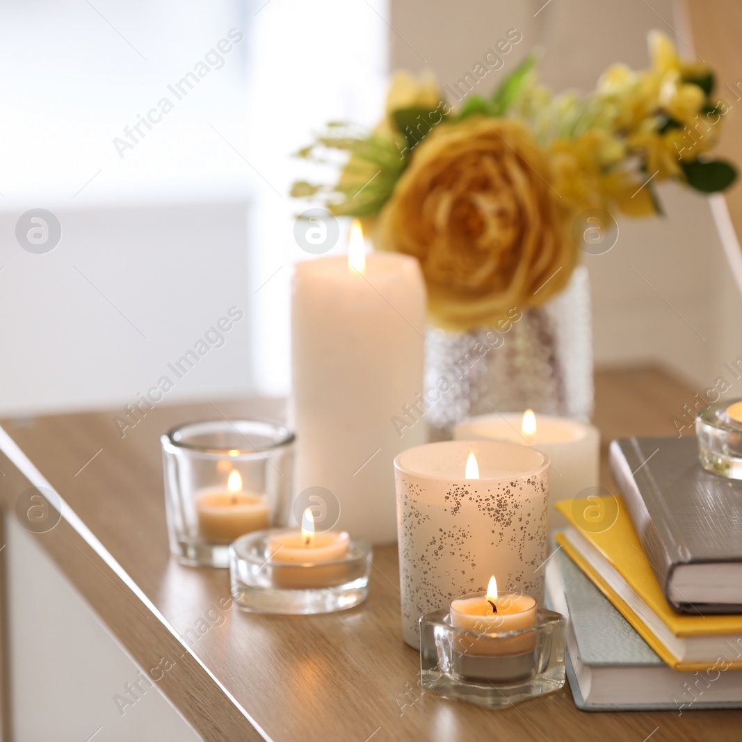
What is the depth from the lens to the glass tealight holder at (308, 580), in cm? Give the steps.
Edge pixels: (229, 571), (370, 571)
True span parallel to the image plane ≈ 7.0 cm
Span in pixels = 370 - 229 = 141 px
Focal length ≈ 3600 px
Distance = focal length × true span / span in pixels = 3600 × 7.0 / 141 = 178.7 cm
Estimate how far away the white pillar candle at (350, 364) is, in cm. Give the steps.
Edge pixels: (358, 226), (356, 537)
True span parallel to the image plane ≈ 16.2 cm
Span in pixels = √((358 - 356)² + (537 - 226)²) = 311 px
Distance = focal length × true span / span in pixels = 3600 × 16.2 / 311 = 187.5 cm
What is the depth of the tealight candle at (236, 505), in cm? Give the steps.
Edge pixels: (200, 535), (262, 495)
True span parallel to the image plane ≈ 3.8 cm
Span in pixels = √((262 - 200)² + (535 - 495)²) = 74 px
Distance = focal length × true span / span in pixels = 3600 × 3.8 / 74 = 184.9 cm
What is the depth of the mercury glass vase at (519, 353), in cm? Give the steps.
Edge pixels: (579, 266), (579, 420)
True span parallel to the image plane ≈ 8.8 cm
Span in pixels = 420 - 266 = 154 px
Distance = focal length × true span / span in pixels = 3600 × 8.8 / 154 = 205.7 cm
